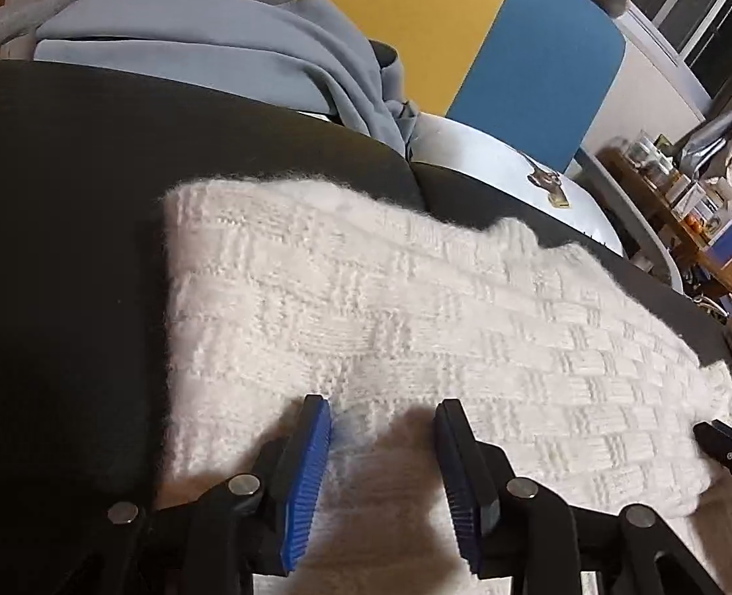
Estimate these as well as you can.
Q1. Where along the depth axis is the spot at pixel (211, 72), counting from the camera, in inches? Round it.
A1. 16 in

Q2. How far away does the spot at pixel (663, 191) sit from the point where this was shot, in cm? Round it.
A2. 104 cm

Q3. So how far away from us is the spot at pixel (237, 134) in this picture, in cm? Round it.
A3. 24 cm

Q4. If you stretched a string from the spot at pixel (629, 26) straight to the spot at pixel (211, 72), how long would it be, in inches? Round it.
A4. 50 in

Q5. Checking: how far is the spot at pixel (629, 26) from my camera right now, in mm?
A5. 870 mm

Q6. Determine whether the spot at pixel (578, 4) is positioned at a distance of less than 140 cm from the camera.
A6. yes

